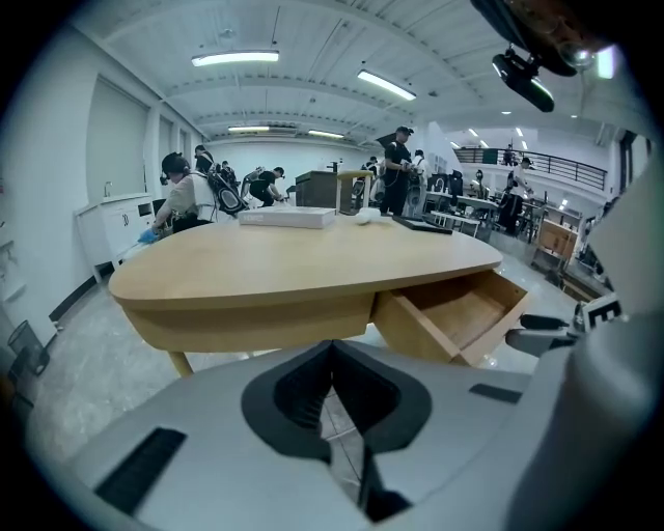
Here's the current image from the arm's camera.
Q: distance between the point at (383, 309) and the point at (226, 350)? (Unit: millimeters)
approx. 239 millimeters
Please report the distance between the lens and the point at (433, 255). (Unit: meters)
approx. 0.247 meters
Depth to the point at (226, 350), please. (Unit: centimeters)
approx. 18.9 centimeters
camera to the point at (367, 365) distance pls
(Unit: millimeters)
approx. 71 millimeters
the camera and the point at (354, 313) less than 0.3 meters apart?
yep
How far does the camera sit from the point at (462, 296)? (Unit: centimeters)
approx. 30.5 centimeters
